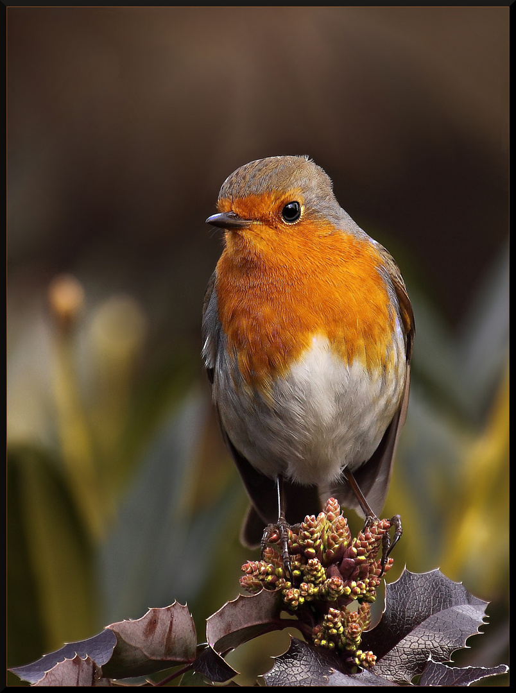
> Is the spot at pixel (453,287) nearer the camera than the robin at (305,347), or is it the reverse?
The robin at (305,347).
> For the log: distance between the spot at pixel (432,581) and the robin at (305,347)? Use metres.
0.072 m.
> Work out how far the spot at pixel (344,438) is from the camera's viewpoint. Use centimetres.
29.0 cm.
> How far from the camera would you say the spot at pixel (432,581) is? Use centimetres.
22.4 cm.
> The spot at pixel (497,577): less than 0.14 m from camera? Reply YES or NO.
NO.
